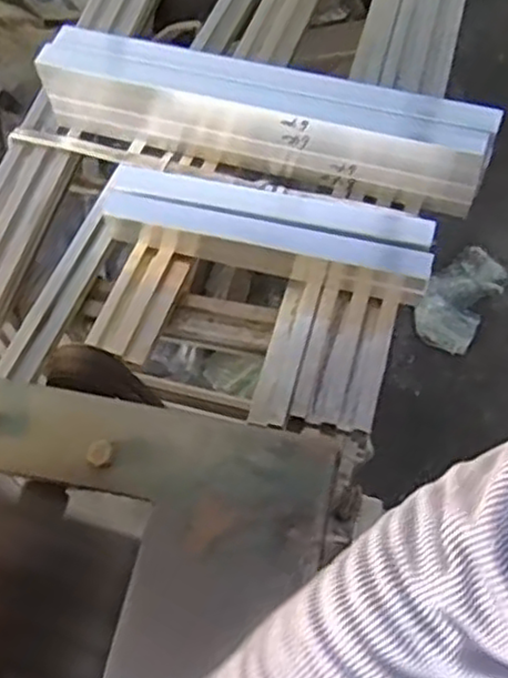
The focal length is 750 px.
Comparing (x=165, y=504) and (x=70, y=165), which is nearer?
(x=165, y=504)

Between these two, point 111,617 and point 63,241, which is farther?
point 63,241

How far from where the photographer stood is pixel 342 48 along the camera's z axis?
1.505 m

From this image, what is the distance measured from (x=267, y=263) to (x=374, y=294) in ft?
0.468

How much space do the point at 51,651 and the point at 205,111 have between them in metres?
0.734

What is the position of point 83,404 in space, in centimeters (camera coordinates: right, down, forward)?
(-16.3, 6.3, 70.7)

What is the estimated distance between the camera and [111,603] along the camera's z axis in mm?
630

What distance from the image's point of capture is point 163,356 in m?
1.526

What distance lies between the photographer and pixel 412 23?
4.150 ft

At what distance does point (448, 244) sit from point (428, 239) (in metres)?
0.780

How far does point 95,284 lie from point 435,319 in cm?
81.9

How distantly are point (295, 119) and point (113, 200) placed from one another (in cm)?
26.0

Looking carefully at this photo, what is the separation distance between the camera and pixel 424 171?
38.91 inches

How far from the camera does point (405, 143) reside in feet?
3.160

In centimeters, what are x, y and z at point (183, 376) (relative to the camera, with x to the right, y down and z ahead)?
(-14.4, 7.7, 151.7)

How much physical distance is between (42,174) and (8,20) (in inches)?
35.56

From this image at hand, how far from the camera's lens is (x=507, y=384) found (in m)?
1.584

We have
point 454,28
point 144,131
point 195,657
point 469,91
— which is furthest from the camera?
point 469,91

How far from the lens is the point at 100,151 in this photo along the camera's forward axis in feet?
3.647

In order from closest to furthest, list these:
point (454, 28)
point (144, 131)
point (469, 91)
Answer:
point (144, 131) < point (454, 28) < point (469, 91)

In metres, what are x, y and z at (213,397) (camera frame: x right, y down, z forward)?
(-0.066, 0.095, 1.199)

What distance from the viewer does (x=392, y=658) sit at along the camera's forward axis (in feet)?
1.189

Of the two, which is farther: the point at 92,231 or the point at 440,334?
the point at 440,334
